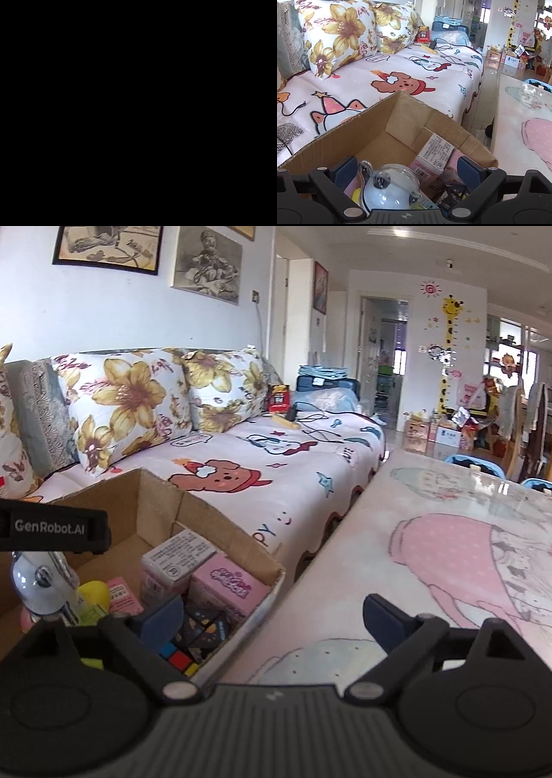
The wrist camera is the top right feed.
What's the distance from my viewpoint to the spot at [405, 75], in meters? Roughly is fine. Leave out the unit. 0.87
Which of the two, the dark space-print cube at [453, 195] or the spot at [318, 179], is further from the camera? dark space-print cube at [453, 195]
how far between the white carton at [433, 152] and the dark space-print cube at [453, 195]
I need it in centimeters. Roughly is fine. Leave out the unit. 6
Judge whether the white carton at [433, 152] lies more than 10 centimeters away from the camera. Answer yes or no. Yes
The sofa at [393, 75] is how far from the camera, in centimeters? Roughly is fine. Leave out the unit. 83
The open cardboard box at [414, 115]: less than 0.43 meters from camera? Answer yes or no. Yes
